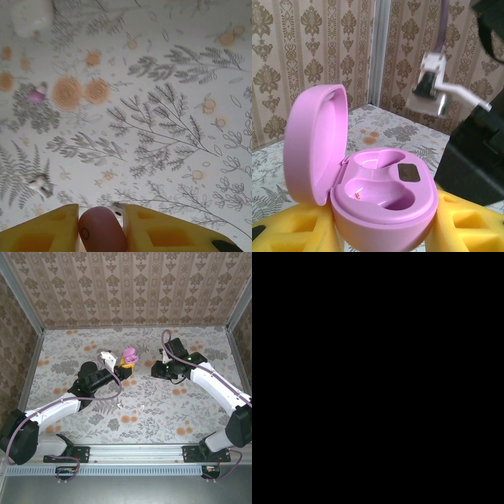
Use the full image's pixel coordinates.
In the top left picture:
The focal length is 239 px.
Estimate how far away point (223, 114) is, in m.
0.219
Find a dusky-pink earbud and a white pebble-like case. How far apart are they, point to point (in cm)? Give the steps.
Dusky-pink earbud: pixel (103, 242), depth ≈ 8.4 cm
White pebble-like case: pixel (31, 14), depth ≈ 28.4 cm
Difference across the image ≈ 19.3 cm
Depth difference = 28.4 − 8.4 = 20.0 cm
Distance = √(difference across the image² + depth difference²) = √(19.3² + 20.0²) = 27.8 cm
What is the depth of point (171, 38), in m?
0.235
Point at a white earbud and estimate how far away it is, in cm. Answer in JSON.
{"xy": [41, 185], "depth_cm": 30.9}
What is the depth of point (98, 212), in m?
0.091
